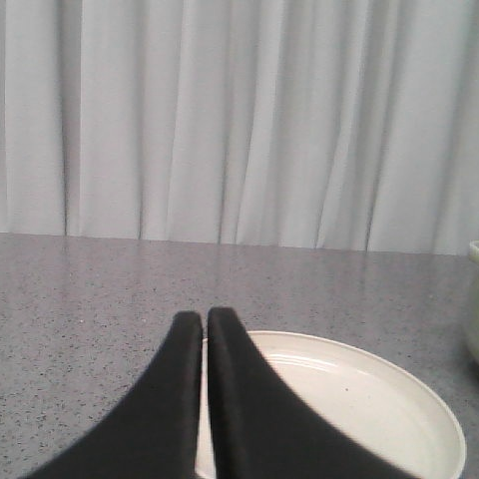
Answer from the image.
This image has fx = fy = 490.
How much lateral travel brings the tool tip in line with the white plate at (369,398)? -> Right by 12.4 cm.
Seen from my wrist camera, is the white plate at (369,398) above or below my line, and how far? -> Down by 18.4 cm.
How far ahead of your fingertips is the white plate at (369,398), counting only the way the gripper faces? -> Approximately 18.6 cm.
